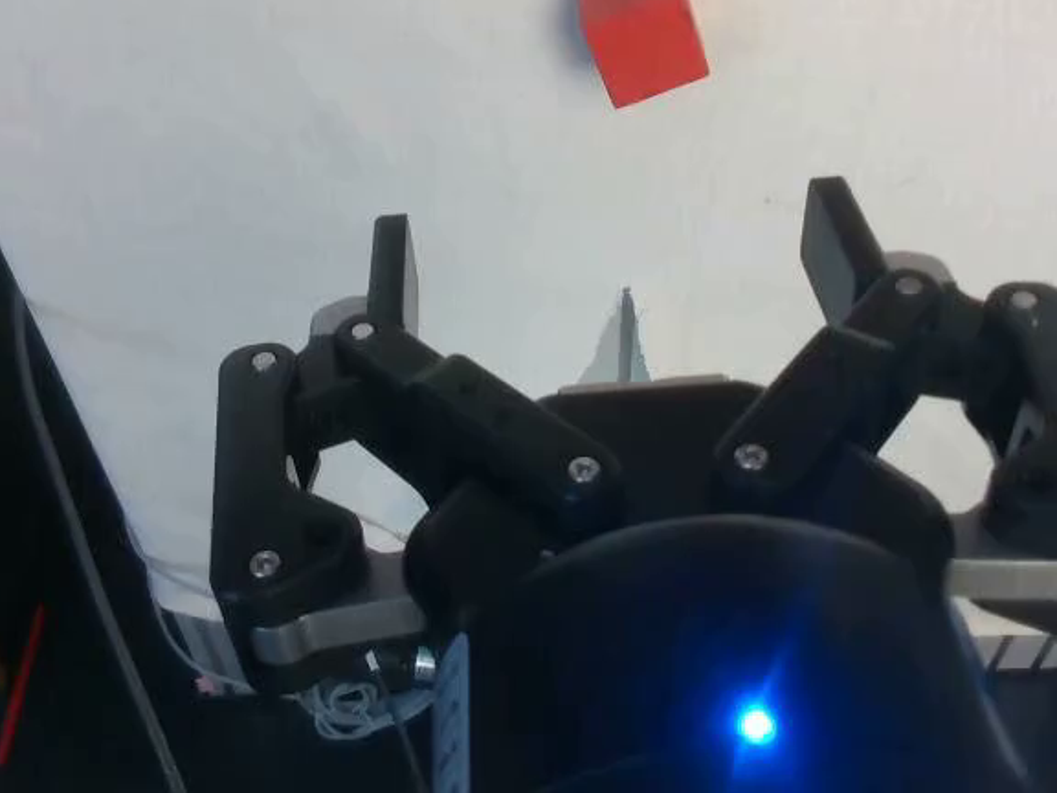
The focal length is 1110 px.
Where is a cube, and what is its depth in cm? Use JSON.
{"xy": [643, 26], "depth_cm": 51.4}
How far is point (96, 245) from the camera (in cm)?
67.9
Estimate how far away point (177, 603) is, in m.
0.956
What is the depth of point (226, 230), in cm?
66.9
